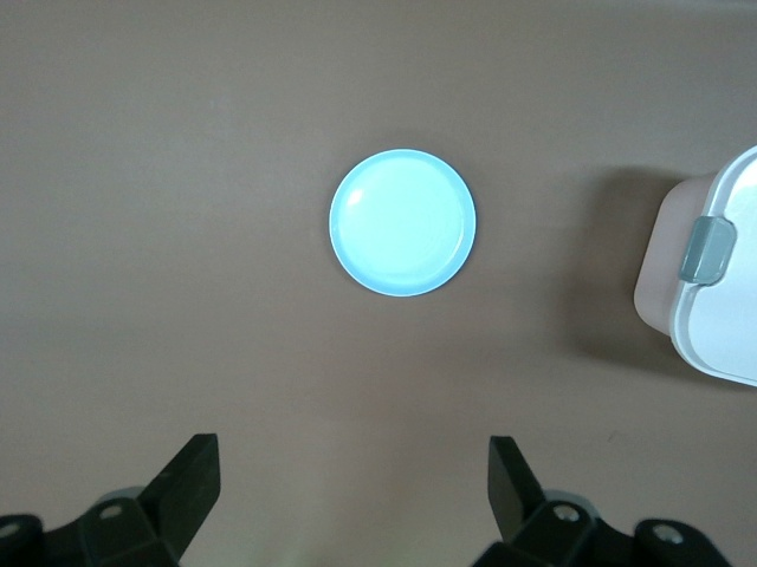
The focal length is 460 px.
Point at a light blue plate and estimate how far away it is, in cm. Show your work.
Position in the image: (403, 213)
Endpoints: (402, 149), (402, 295)
Size in pixels = 295 − 149 = 146 px
Actual size ≈ 18.7 cm
Depth = focal length × actual size ÷ size in pixels = 460 × 18.7 ÷ 146 = 58.9 cm
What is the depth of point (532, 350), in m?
0.62
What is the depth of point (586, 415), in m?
0.63
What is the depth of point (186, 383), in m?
0.65
